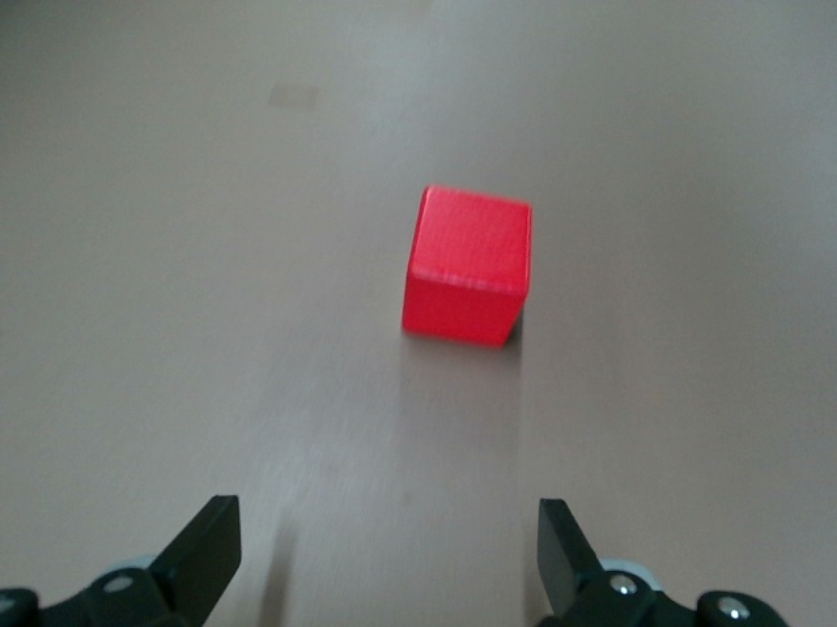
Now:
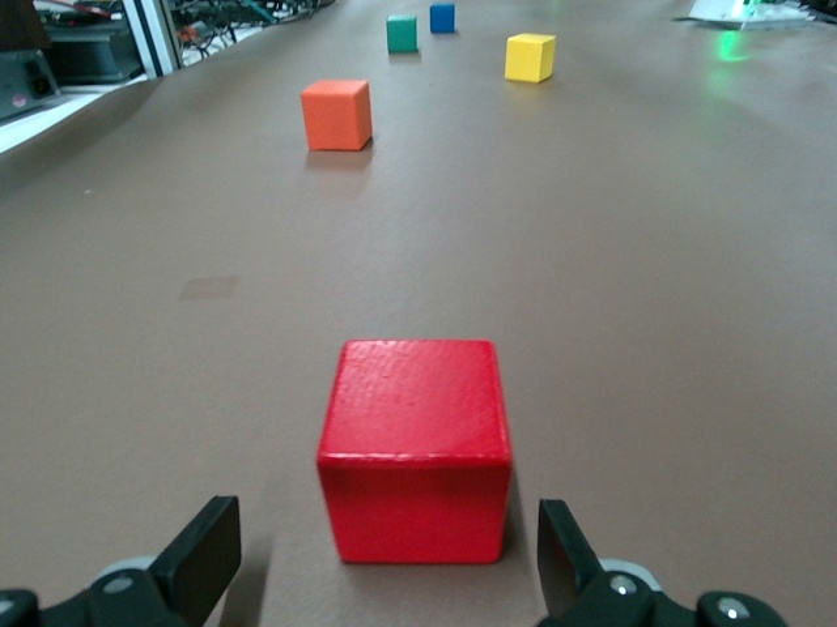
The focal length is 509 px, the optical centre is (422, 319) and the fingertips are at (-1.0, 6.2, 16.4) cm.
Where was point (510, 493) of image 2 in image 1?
[520, 310]
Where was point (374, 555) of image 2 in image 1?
[425, 329]
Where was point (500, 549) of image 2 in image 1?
[505, 339]
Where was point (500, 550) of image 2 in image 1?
[505, 340]
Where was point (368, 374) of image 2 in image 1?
[441, 215]
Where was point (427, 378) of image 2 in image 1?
[481, 225]
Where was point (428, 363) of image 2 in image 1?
[483, 214]
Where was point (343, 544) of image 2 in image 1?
[407, 320]
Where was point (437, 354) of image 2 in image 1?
[490, 208]
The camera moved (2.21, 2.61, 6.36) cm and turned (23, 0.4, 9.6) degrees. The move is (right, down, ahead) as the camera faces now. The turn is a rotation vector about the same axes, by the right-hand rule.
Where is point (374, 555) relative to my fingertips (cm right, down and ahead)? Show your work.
Match in image 1: (425, 329)
Lens distortion: small
Without the rotation = (425, 329) rotated by (-23, -0.4, -9.6) degrees = (442, 545)
Parallax in x = 442 − 374 = 68 px
Pixels from centre = 442 − 422 = 20 px
Depth = (focal length × move right − pixels from centre × move ahead) / parallax = (509 × 2.21 − 20 × 6.36) / 68 = (1124.89 − 127.2) / 68 = 997.69 / 68 = 14.7 cm
Right of the camera = (x − centre x) × depth / focal length = (374 − 422) × 14.7 / 509 = -1.4 cm
Down from the camera = (y − centre y) × depth / focal length = (555 − 319) × 14.7 / 509 = 6.8 cm
Offset = (right, down, depth) − fingertips = (-1.4, 6.8, 14.7) − (-1.0, 6.2, 16.4) = (-0.4, 0.6, -1.7) cm
Would closing now pinch that exact spot? yes
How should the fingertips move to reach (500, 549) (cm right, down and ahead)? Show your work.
Match in image 1: (505, 339)
Lens distortion: small
Without the rotation = (505, 339) rotated by (-23, -0.4, -9.6) degrees = (530, 542)
Parallax in x = 530 − 500 = 30 px
Pixels from centre = 530 − 422 = 108 px
Depth = (focal length × move right − pixels from centre × move ahead) / parallax = (509 × 2.21 − 108 × 6.36) / 30 = (1124.89 − 686.88) / 30 = 438.01 / 30 = 14.6 cm
Right of the camera = (x − centre x) × depth / focal length = (500 − 422) × 14.6 / 509 = 2.2 cm
Down from the camera = (y − centre y) × depth / focal length = (549 − 319) × 14.6 / 509 = 6.6 cm
Offset = (right, down, depth) − fingertips = (2.2, 6.6, 14.6) − (-1.0, 6.2, 16.4) = (3.2, 0.4, -1.8) cm
Would closing now pinch that exact spot? maybe
